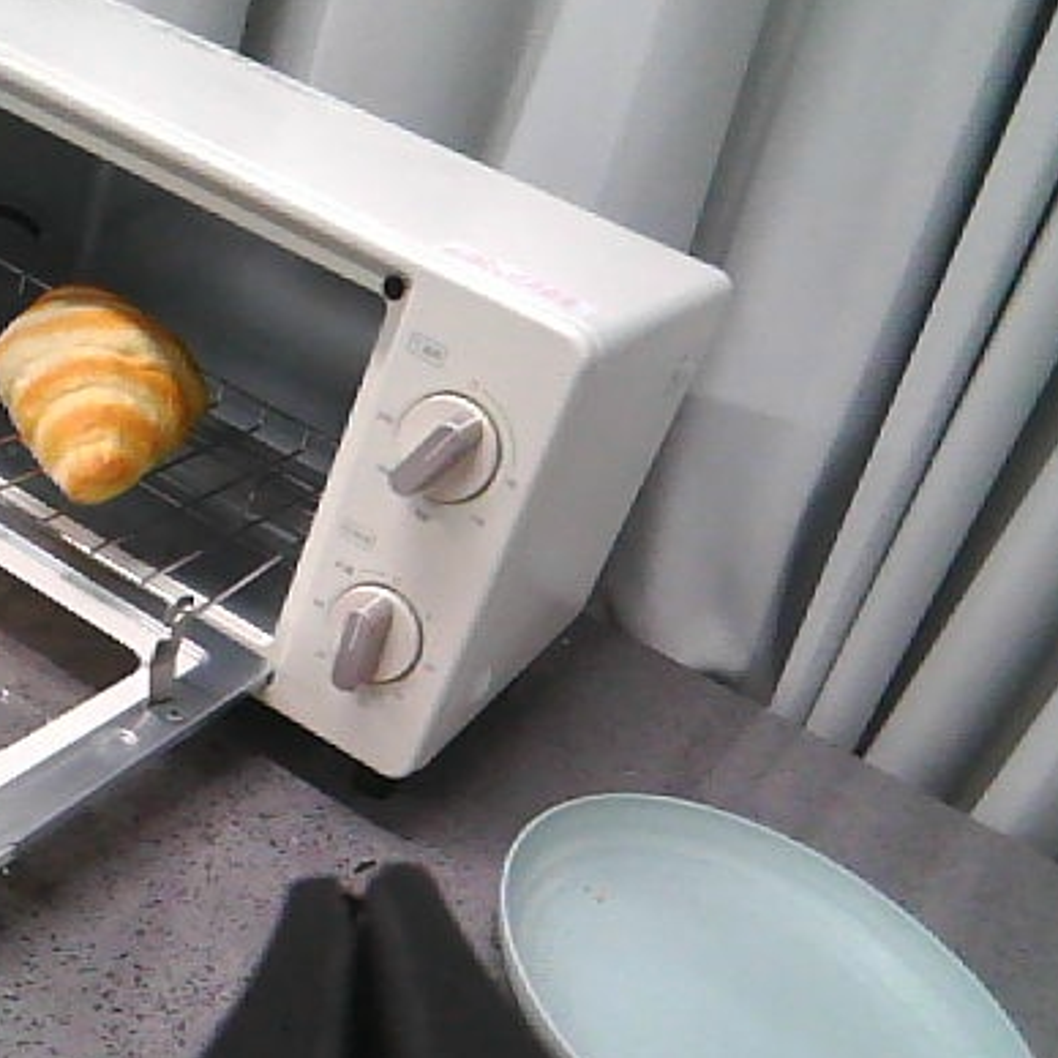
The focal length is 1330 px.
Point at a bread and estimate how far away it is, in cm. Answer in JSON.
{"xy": [99, 385], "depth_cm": 49.4}
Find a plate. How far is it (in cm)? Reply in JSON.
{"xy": [797, 1048], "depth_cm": 46.7}
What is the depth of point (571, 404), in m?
0.420
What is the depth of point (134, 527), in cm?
57.4
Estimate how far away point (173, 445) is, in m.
0.518
